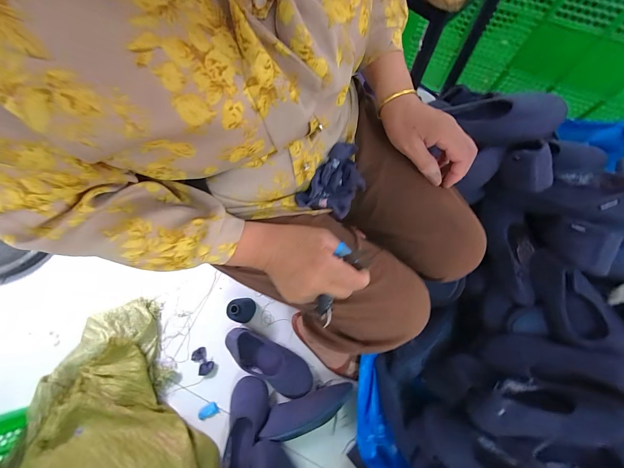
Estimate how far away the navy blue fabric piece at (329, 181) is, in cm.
37.2
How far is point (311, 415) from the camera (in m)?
0.659
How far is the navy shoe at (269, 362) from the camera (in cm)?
70.6
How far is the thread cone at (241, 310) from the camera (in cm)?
74.0
